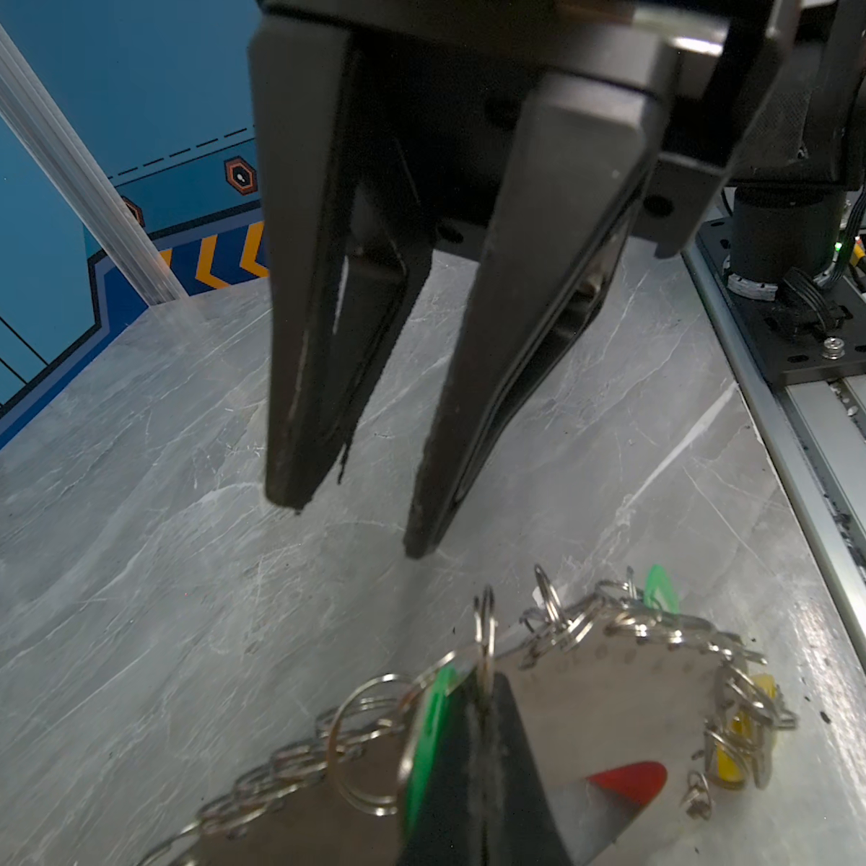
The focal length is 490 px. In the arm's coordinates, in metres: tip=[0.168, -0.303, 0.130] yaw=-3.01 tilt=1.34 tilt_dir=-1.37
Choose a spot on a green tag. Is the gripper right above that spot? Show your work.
Green tag: at (436, 698)
Spot straight below the gripper: (573, 849)
Offset right in the image ≈ -0.004 m
Offset up in the image ≈ -0.002 m
Image right, in the arm's axes = (cos(yaw), sin(yaw)) = (cos(-3.01), sin(-3.01)) = (-0.991, -0.131)
Image up, in the arm's axes = (-sin(yaw), cos(yaw)) = (0.131, -0.991)
Move = offset right × image right + offset up × image up = -0.004 × (-0.991, -0.131) + (-0.002) × (0.131, -0.991) = (0.004, 0.003) m
Goal = tip + move = (0.168, -0.303) + (0.004, 0.003) = (0.172, -0.300) m
Length of the move = √(0.004² + 0.003²) = 0.005 m
Lined up (within 0.02 m)? 0.005 < 0.02, so yes
